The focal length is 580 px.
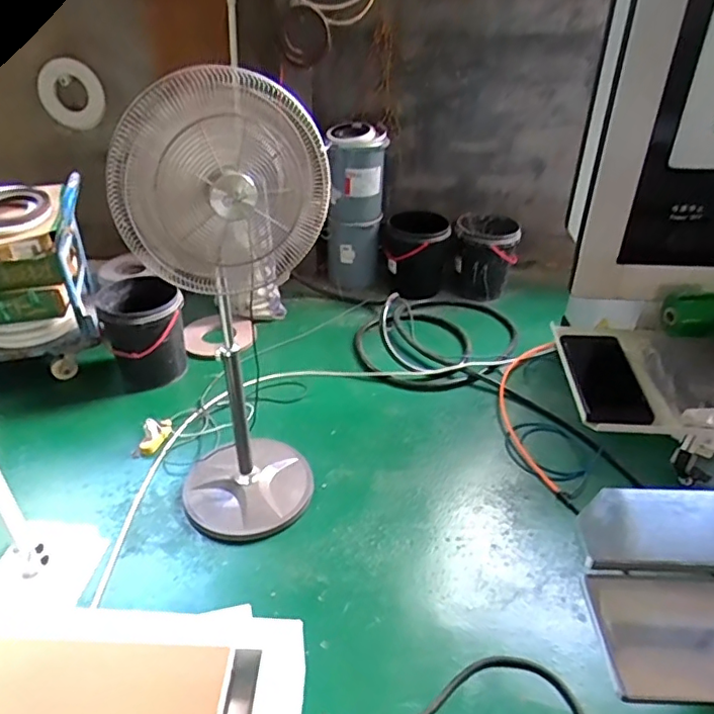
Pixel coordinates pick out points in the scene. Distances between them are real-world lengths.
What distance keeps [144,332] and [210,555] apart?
41.58 inches

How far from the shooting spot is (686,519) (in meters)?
0.73

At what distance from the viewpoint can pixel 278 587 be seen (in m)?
1.77

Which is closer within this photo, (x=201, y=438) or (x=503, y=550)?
(x=503, y=550)

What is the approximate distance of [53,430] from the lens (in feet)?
7.54

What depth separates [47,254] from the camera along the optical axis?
2382 mm

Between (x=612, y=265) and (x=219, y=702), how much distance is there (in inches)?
29.00

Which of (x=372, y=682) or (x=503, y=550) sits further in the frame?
(x=503, y=550)

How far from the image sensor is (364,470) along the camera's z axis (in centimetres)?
222.4

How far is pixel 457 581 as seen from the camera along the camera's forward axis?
5.923ft

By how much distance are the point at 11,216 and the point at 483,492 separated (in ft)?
7.34

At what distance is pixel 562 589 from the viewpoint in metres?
1.79

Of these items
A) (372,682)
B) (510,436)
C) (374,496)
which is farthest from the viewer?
(510,436)

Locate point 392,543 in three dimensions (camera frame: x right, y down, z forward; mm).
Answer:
(119, 619, 1912)

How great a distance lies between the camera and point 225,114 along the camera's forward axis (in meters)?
1.32

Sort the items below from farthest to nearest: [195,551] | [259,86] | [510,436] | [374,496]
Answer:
[510,436], [374,496], [195,551], [259,86]

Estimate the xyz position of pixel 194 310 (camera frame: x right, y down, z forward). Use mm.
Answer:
(-802, -227, 2849)

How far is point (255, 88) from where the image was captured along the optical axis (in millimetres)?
1286

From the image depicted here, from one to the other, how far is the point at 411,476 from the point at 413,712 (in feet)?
2.80

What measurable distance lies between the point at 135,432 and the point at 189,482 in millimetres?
472

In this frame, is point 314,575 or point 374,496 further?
point 374,496

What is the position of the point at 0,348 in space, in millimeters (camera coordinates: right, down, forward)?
(-1559, -38, 2521)

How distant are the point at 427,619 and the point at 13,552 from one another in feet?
3.97
